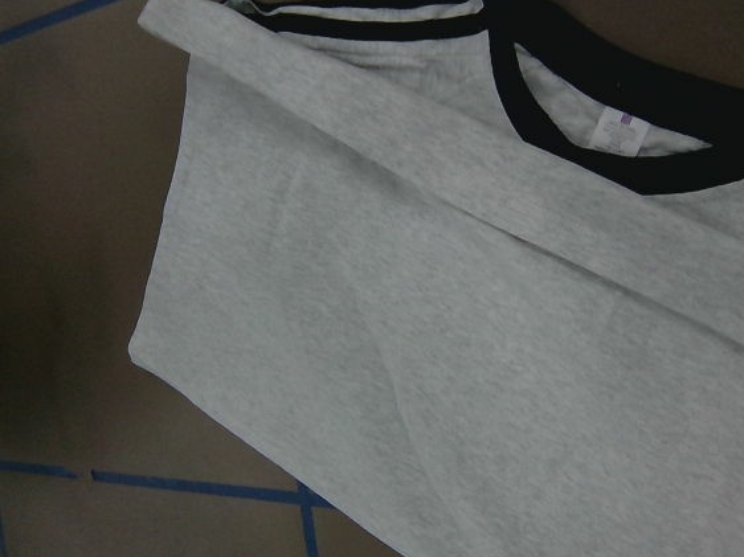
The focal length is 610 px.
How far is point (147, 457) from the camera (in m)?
0.508
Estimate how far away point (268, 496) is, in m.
0.461
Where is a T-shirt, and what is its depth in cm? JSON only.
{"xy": [510, 356], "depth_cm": 37.1}
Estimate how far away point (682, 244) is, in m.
0.323
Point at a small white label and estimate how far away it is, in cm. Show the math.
Position in the image: (618, 132)
Endpoints: (596, 126), (642, 144)
Size in the image = √((642 − 596)² + (144 − 126)²) = 49 px
True size ≈ 2.6 cm
Distance from the camera = focal length × true size ÷ size in the image = 610 × 2.6 ÷ 49 = 32.4 cm
